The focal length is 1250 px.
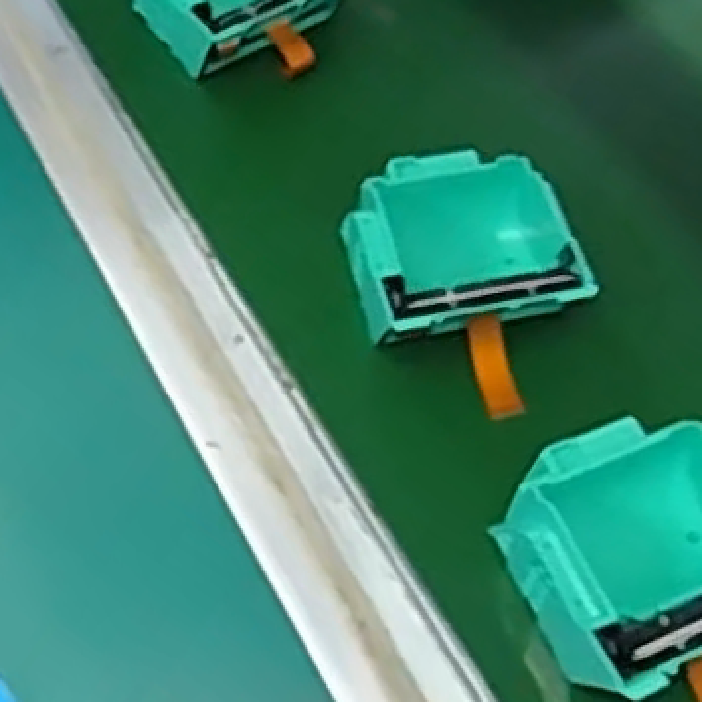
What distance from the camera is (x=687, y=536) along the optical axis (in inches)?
16.24

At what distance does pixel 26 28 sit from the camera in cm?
53.3

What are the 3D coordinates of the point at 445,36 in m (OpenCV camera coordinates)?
(0.042, -0.140, 0.549)

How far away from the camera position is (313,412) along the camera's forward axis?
17.44 inches

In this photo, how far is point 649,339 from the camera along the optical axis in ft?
1.489

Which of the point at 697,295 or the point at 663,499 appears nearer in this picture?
the point at 663,499

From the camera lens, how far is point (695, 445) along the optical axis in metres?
0.405

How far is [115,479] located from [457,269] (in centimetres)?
14.0

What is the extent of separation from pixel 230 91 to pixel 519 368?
7.02 inches

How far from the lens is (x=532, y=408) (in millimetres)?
442

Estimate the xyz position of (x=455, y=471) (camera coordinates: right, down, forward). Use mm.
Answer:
(36, 41, 436)

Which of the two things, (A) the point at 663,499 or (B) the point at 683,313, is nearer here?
(A) the point at 663,499

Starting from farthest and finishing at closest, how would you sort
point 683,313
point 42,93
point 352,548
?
point 42,93
point 683,313
point 352,548

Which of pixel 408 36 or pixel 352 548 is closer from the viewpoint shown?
pixel 352 548

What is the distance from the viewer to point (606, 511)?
396 millimetres

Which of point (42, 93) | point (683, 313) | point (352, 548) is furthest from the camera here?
point (42, 93)

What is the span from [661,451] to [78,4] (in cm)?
32.5

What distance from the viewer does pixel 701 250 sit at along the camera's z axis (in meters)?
0.477

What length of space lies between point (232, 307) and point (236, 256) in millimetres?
37

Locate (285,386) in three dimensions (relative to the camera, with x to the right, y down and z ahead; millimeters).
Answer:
(-23, 12, 444)

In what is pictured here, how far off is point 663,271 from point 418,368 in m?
0.100

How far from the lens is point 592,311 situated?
45.6 cm

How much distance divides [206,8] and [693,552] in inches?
10.93
